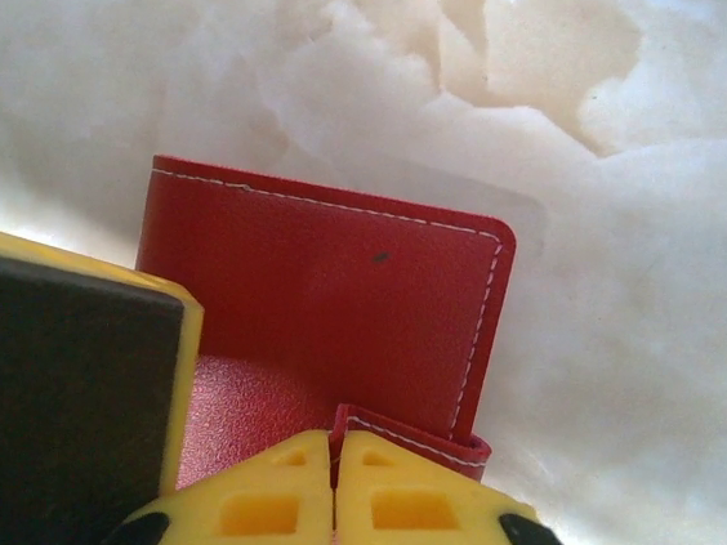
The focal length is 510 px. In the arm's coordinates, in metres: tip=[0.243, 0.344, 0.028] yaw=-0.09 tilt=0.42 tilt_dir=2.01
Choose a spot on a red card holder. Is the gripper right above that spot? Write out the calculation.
Red card holder: pixel (346, 299)
Spot straight below the gripper: (345, 438)
Error right in the picture ~ -0.001 m
Error up in the picture ~ 0.028 m
Picture right, in the arm's axes = (cos(yaw), sin(yaw)) = (cos(-0.09), sin(-0.09)) = (0.996, -0.090)
Picture up, in the arm's axes = (-sin(yaw), cos(yaw)) = (0.090, 0.996)
Move = error right * picture right + error up * picture up = -0.001 * (0.996, -0.090) + 0.028 * (0.090, 0.996) = (0.002, 0.028) m
New position = tip + move = (0.243, 0.344) + (0.002, 0.028) = (0.245, 0.372) m
Length of the move = sqrt(0.002**2 + 0.028**2) = 0.028 m
Lined up (within 0.02 m)? 0.028 >= 0.02, so no
